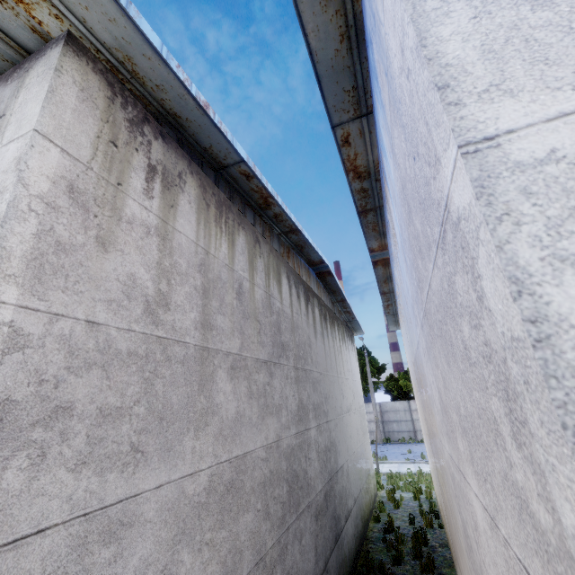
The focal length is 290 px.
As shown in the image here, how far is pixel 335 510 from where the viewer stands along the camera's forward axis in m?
7.43

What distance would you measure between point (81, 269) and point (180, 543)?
2.73m

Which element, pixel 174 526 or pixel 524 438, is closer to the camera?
pixel 524 438

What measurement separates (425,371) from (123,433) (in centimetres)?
376

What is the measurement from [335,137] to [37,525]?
508 cm

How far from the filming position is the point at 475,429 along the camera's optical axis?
1500mm

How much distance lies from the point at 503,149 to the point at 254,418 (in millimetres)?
4568

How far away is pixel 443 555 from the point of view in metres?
8.56

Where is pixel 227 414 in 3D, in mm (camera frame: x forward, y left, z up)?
(3879, 806, -1715)

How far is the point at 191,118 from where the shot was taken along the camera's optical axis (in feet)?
12.3

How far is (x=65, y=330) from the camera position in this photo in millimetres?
2168

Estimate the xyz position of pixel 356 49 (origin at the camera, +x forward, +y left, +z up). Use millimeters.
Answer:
(3150, -753, 2604)

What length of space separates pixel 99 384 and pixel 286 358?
425 cm

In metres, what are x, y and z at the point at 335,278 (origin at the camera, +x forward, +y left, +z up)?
(10.86, -1.82, 0.32)

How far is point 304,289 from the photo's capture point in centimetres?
866

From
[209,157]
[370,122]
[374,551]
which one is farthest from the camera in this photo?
[374,551]

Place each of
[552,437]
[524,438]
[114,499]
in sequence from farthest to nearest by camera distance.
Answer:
[114,499]
[524,438]
[552,437]

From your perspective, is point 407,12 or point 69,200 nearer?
point 407,12

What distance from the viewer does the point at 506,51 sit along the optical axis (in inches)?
37.4

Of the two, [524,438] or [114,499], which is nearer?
[524,438]

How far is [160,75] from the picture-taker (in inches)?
126

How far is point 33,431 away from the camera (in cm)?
187

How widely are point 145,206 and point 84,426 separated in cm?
220
